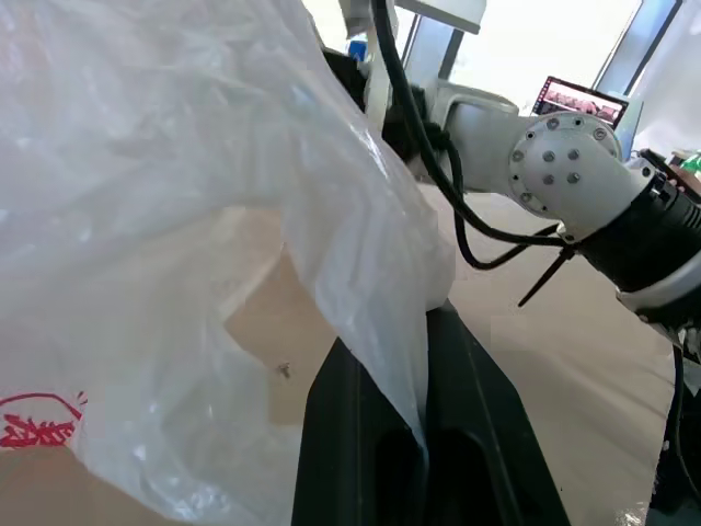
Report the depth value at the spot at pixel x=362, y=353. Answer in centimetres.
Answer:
6.5 cm
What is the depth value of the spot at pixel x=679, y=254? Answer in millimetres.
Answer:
222 mm
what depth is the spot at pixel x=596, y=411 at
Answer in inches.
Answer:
10.9 in
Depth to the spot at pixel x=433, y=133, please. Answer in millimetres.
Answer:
251 mm
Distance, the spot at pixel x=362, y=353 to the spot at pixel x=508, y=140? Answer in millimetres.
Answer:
212 mm
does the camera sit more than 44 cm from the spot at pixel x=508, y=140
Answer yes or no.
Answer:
No
